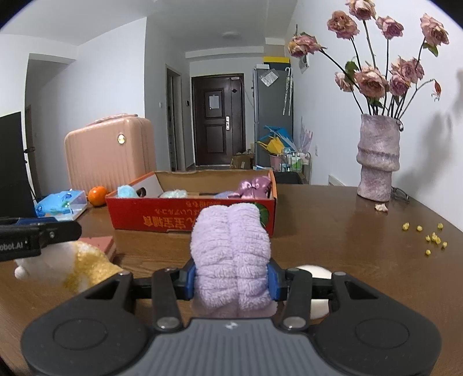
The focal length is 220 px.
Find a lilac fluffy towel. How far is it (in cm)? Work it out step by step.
Pixel: (230, 243)
Endpoints: (195, 262), (269, 259)
Size in pixels = √((269 − 195)² + (262 − 259)²) = 74 px
Physical size ≈ 4.3 cm
Depth = focal length × physical size ÷ size in pixels = 220 × 4.3 ÷ 74 = 12.8 cm
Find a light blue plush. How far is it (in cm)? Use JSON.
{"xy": [124, 191], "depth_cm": 39.5}
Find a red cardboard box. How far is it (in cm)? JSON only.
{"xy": [148, 213], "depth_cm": 37.6}
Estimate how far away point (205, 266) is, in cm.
11.6
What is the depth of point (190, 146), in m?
4.553
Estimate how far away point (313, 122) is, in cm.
183.0
